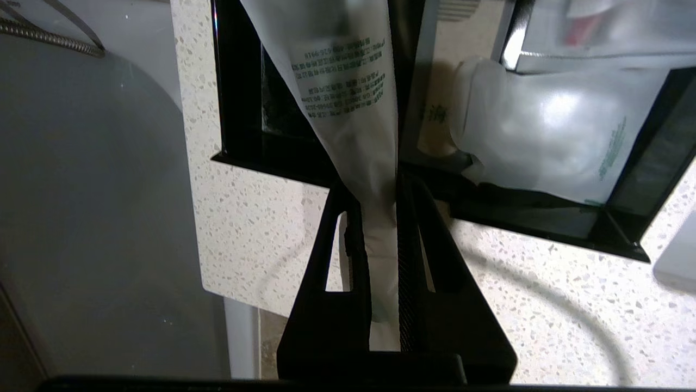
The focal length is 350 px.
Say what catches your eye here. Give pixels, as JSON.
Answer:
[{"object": "whitish printed packet", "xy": [348, 108]}]

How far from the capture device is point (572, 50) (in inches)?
5.96

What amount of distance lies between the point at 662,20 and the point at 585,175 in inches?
2.52

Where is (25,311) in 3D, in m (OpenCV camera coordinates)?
(-0.846, 0.289, 0.914)

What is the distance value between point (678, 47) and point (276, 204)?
0.748ft

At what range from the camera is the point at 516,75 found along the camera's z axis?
160 millimetres

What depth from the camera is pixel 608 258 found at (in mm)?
211

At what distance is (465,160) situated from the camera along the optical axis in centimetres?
18.6

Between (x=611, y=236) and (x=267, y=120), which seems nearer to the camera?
(x=611, y=236)

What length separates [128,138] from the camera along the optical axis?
0.599 m

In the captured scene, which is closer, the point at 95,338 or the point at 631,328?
the point at 631,328

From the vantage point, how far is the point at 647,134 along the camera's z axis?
6.02 inches

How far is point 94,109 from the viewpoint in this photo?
58.6 centimetres

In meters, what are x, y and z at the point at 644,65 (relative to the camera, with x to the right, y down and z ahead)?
(0.117, -0.054, 0.142)

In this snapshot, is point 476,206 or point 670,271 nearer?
point 476,206

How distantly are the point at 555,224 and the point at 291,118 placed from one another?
0.494 ft

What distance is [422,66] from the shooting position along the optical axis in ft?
0.581
